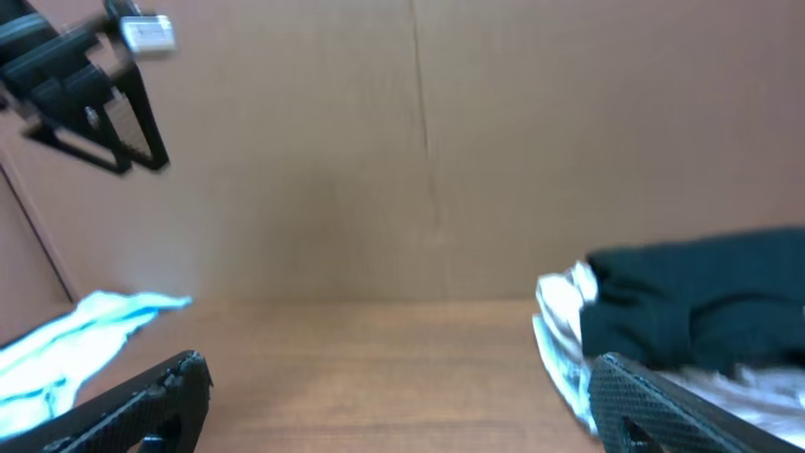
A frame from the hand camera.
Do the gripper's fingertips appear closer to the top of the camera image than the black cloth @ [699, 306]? No.
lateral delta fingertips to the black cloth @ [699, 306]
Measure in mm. 229 mm to the right.
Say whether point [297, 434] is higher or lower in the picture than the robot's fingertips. Lower.
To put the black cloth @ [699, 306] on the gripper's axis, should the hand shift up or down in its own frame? Down.
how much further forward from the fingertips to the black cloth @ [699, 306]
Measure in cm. Approx. 19 cm.
